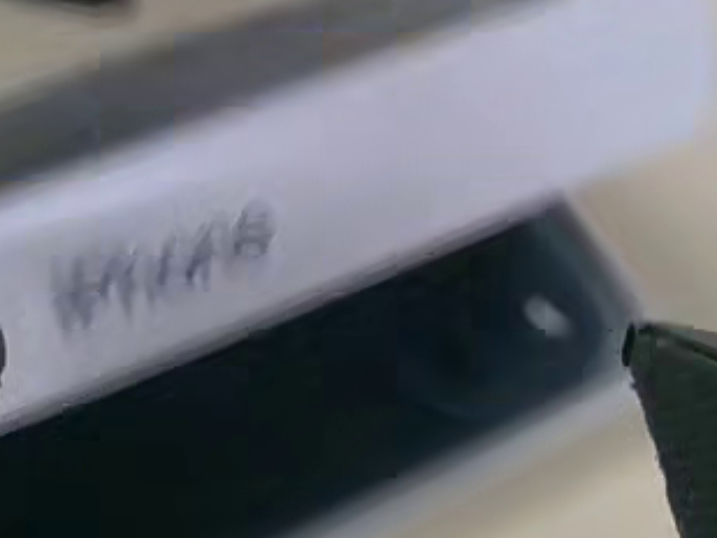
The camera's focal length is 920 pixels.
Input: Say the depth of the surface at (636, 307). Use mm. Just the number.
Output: 199
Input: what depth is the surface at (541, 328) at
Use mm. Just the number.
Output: 193
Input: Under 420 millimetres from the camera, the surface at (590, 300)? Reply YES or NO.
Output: YES
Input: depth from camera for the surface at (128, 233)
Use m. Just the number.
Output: 0.118
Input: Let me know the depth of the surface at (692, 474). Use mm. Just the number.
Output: 93
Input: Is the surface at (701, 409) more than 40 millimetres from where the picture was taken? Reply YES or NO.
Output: YES
